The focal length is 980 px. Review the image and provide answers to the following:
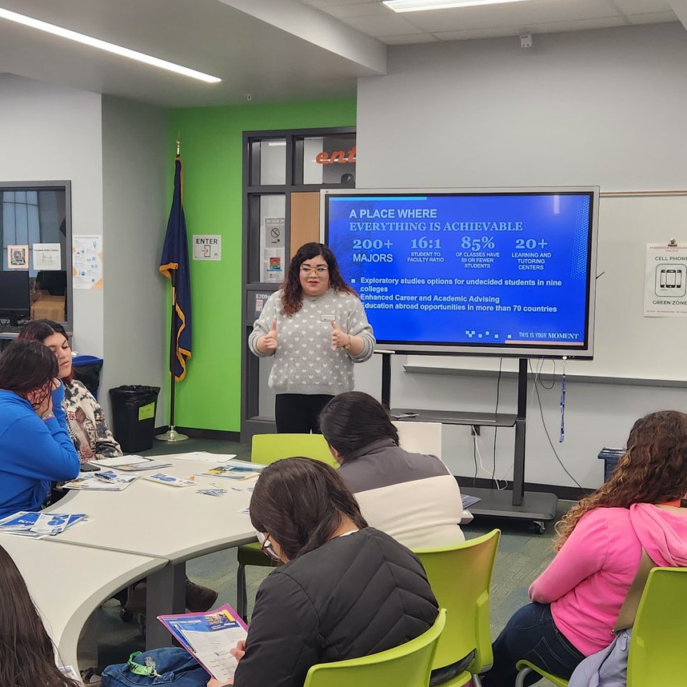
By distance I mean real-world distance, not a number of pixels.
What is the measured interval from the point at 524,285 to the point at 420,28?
1.63m

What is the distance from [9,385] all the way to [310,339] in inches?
65.3

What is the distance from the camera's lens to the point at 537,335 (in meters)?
5.45

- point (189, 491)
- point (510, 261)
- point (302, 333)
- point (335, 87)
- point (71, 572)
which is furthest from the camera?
point (335, 87)

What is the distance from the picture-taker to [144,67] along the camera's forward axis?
6144 millimetres

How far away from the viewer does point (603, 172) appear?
5879mm

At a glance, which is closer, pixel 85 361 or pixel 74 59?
pixel 74 59

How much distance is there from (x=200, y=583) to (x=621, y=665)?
2.41 metres

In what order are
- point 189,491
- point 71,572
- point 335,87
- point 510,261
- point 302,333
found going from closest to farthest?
point 71,572 → point 189,491 → point 302,333 → point 510,261 → point 335,87

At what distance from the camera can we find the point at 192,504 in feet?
10.4

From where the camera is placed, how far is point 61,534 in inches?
108

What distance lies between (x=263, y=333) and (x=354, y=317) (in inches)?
17.1

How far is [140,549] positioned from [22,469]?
0.67 meters

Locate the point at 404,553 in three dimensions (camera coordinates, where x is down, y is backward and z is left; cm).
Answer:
(42, -195, -12)

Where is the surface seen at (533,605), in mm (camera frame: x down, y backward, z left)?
(709, -2657, -515)

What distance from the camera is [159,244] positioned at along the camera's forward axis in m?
7.83

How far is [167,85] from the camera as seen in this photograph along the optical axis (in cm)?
677

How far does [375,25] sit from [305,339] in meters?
2.20

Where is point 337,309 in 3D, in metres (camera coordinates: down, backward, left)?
(-0.16, -4.57, 0.03)

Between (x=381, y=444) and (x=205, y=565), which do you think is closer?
(x=381, y=444)

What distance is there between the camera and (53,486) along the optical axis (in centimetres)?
349

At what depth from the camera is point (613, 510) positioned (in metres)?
2.45

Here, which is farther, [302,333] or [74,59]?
[74,59]
